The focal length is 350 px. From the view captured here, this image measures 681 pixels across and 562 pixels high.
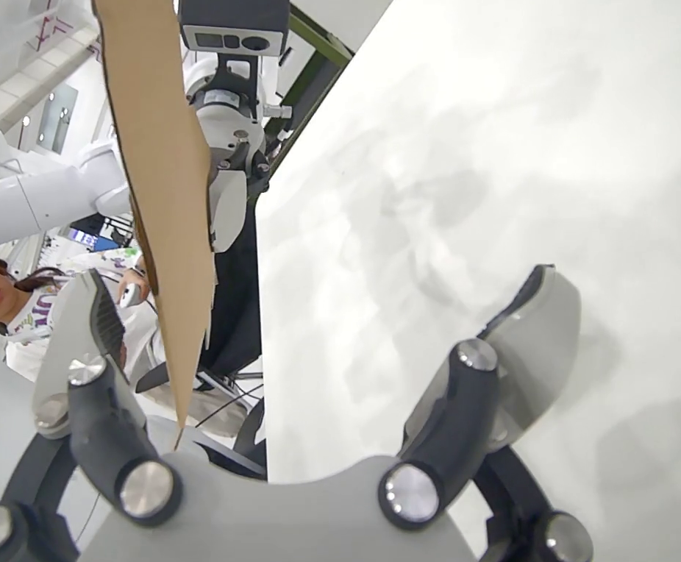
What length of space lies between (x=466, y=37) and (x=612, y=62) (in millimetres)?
173

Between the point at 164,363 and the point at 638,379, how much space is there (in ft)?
2.772

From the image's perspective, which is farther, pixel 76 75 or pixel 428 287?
pixel 76 75

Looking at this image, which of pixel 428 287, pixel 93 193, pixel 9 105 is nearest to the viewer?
pixel 428 287

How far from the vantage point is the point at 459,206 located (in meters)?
0.320

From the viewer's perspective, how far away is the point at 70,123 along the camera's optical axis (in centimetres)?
483.2

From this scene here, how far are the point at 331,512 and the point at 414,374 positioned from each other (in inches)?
10.53

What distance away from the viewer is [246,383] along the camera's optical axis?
0.966 m

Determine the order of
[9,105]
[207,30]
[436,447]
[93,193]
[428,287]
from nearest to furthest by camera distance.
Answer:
1. [436,447]
2. [207,30]
3. [428,287]
4. [93,193]
5. [9,105]

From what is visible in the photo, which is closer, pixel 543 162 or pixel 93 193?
pixel 543 162

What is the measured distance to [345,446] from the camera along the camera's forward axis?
359 millimetres

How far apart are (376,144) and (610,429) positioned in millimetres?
369

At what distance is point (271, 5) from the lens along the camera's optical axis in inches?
7.28

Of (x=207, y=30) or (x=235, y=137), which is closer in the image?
(x=207, y=30)

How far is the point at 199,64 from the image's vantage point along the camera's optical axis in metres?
0.270

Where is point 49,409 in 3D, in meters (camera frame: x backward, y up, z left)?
(-0.074, -0.030, 0.067)

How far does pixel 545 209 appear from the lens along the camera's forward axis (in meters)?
0.259

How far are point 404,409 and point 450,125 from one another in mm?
275

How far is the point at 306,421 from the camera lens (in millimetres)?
418

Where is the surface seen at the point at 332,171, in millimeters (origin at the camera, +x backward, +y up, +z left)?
(-520, 168, 13)

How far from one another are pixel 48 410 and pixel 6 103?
692.9 centimetres

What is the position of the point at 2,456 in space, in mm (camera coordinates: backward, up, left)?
(-338, -196, 367)

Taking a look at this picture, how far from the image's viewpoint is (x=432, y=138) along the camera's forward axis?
0.368 meters
